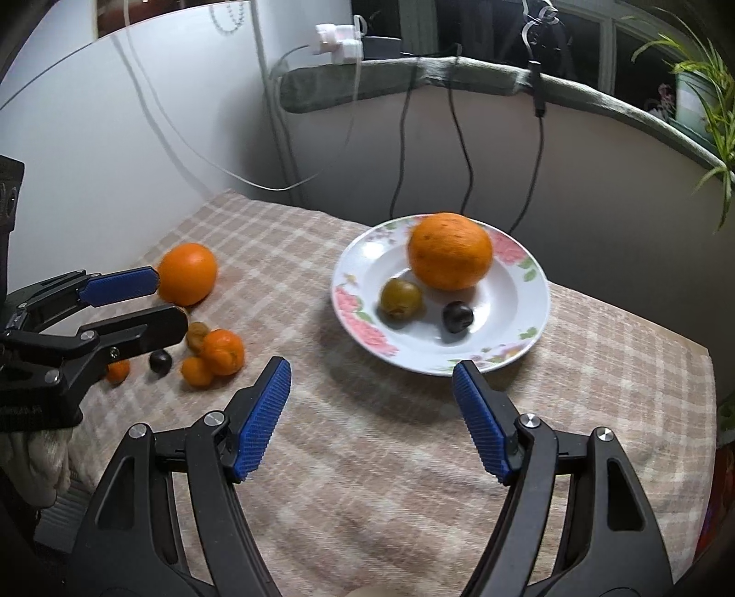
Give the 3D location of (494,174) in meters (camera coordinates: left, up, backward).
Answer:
(-0.166, 0.155, -0.331)

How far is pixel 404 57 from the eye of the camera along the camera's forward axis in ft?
1.064

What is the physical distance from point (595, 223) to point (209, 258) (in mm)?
471

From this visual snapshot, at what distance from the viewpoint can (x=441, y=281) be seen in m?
0.212

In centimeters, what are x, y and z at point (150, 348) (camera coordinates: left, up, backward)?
(9.4, -2.5, -9.3)

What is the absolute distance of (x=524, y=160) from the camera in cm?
29.3

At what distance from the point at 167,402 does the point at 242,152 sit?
469 millimetres

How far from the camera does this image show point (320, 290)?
0.265 meters

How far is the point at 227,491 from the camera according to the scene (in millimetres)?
46

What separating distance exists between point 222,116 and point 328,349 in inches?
18.29

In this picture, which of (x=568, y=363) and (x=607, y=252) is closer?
(x=568, y=363)

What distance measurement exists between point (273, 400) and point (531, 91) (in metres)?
0.363

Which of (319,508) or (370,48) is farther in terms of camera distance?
(370,48)

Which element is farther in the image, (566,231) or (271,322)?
(566,231)

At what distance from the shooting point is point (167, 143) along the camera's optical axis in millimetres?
329

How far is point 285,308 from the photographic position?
25.2cm

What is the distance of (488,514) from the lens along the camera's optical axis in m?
0.119

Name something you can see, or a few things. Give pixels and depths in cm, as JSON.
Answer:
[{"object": "dark fruit", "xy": [161, 361], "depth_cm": 19.9}, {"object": "tangerine", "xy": [223, 351], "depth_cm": 19.0}, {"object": "greenish fruit", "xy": [401, 297], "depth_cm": 20.9}, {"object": "flowered white plate", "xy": [528, 299], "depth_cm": 20.2}, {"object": "dark plum", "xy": [458, 316], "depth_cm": 20.0}]
